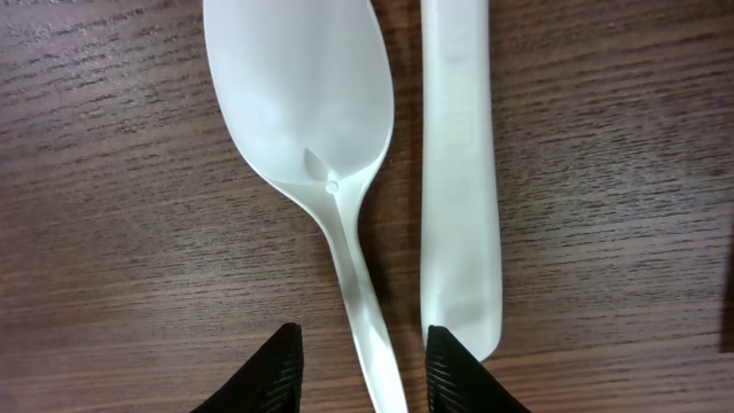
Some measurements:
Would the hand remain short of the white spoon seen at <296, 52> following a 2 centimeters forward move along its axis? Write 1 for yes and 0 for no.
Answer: 0
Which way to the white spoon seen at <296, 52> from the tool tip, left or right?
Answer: From what I can see, left.
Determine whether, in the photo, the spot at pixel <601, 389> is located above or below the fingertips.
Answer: In the photo, the spot at pixel <601, 389> is below the fingertips.
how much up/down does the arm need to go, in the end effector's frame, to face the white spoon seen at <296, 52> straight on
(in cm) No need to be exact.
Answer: The white spoon seen at <296, 52> is 7 centimeters up.
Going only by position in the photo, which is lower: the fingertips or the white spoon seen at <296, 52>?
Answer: In the photo, the fingertips appear lower than the white spoon seen at <296, 52>.
